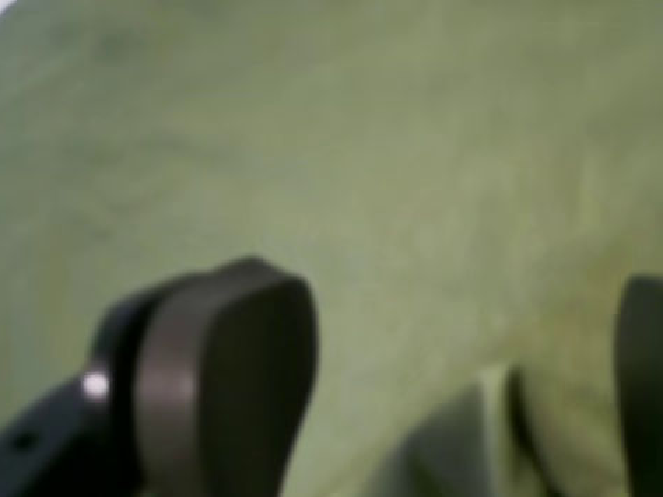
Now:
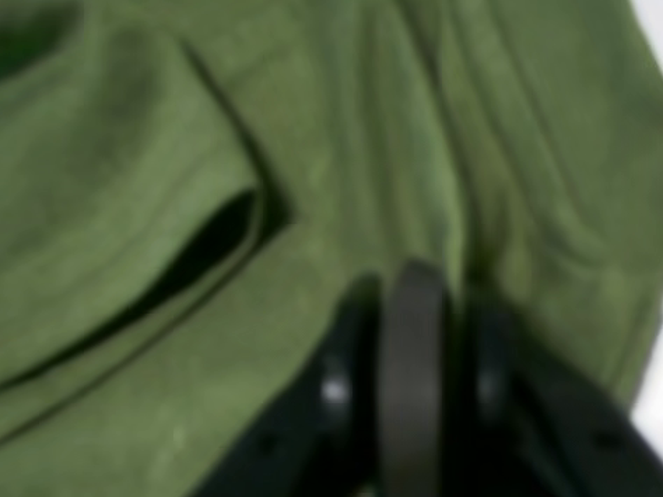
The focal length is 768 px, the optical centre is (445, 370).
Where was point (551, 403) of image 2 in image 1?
on the gripper
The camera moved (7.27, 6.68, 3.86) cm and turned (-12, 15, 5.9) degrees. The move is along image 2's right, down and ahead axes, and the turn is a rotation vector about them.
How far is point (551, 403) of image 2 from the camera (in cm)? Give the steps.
Same point in image 1: it moves with the camera, so can't triangulate
Depth by eye: about 9.0 cm
